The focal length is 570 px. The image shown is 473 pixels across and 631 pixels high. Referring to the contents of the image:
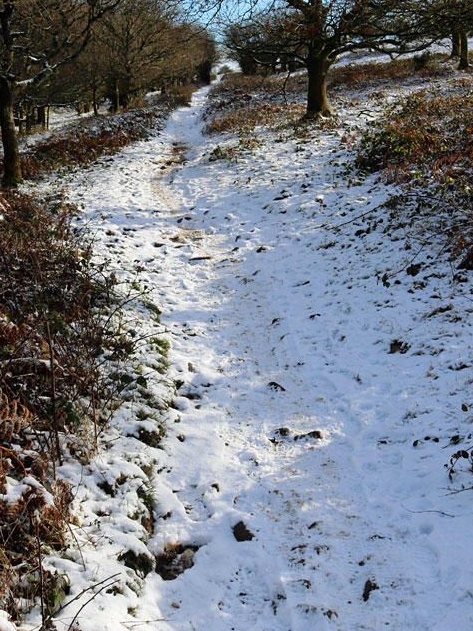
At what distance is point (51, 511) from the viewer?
401cm

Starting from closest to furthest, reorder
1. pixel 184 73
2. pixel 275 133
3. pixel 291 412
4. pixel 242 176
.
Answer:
1. pixel 291 412
2. pixel 242 176
3. pixel 275 133
4. pixel 184 73

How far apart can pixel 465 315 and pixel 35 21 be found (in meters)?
13.4

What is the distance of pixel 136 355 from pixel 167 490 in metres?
1.81

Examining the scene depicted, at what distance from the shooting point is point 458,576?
151 inches

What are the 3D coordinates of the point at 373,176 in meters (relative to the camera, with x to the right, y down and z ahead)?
(2.69, -2.75, 11.04)

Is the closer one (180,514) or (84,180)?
(180,514)

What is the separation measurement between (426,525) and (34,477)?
2831mm

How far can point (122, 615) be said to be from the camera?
3799 millimetres

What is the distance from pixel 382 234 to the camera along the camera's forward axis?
28.4 feet

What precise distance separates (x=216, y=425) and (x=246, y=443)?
1.30 feet

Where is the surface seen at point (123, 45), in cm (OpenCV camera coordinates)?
(-662, -1580, 3171)

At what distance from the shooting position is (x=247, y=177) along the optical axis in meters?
13.4

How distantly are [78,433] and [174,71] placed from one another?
140 ft

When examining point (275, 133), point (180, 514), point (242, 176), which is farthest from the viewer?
point (275, 133)

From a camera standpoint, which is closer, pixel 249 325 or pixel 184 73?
pixel 249 325

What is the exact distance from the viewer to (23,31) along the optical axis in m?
13.9

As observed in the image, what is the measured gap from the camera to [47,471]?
173 inches

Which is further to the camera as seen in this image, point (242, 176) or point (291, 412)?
point (242, 176)

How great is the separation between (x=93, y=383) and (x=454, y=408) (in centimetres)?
325

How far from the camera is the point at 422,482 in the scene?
15.1ft

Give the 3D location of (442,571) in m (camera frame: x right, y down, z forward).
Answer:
(1.33, 1.64, 3.91)

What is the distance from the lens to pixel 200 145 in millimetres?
19581
